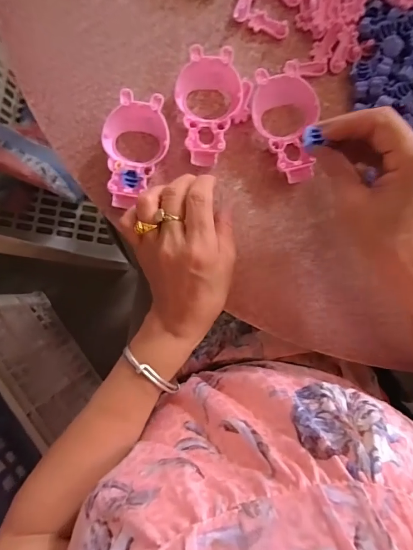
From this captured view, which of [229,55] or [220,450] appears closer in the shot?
[220,450]

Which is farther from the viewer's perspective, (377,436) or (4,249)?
(4,249)

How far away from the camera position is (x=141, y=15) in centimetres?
36.5

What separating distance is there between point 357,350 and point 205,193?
21.1 centimetres

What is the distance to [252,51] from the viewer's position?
0.36 metres

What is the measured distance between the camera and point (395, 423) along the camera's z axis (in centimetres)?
24.7

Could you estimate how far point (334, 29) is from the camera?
1.145 feet

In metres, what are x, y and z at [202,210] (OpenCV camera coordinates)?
(-0.003, -0.048, 0.270)

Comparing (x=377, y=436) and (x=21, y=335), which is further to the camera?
(x=21, y=335)

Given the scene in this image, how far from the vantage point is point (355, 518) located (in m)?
0.18

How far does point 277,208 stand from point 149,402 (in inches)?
8.52

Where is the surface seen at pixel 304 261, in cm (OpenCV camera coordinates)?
(9.5, -1.3, 35.7)

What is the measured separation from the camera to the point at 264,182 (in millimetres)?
358

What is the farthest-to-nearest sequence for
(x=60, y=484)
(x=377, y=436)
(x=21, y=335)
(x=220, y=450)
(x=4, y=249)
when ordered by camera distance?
(x=21, y=335) → (x=4, y=249) → (x=60, y=484) → (x=220, y=450) → (x=377, y=436)

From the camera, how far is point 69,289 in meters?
1.10

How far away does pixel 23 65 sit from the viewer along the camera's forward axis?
0.35 metres

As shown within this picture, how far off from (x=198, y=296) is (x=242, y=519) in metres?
0.15

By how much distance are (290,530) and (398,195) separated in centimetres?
20.5

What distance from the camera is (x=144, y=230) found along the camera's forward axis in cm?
28.3

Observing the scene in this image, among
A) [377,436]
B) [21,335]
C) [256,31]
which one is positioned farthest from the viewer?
[21,335]

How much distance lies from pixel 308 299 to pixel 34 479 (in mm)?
291

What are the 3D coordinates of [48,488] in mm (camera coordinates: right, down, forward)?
(-132, 179, 307)

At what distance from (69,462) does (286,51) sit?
43.1 centimetres
